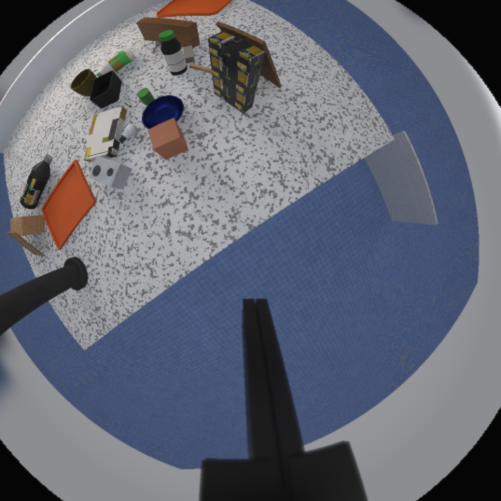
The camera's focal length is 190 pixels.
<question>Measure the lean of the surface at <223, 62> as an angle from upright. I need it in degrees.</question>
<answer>0°.</answer>
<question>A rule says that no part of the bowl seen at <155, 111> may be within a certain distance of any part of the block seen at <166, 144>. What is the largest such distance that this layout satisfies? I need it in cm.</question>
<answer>1.4 centimetres.</answer>
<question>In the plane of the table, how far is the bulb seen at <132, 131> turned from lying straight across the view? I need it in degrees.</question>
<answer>43°.</answer>
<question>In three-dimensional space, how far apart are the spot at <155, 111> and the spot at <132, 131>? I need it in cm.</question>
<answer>7.1 centimetres.</answer>
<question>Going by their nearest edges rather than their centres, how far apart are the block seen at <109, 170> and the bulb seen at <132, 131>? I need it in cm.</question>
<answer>4.5 centimetres.</answer>
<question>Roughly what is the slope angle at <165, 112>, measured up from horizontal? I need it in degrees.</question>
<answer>1°.</answer>
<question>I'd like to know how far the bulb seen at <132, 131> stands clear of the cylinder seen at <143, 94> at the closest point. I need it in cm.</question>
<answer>6.3 centimetres.</answer>
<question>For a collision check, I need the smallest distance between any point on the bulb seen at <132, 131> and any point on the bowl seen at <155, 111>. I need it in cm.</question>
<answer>1.9 centimetres.</answer>
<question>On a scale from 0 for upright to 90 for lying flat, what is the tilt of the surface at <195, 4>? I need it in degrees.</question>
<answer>90°.</answer>
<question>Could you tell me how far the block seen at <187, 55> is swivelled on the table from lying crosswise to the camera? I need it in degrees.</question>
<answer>80°.</answer>
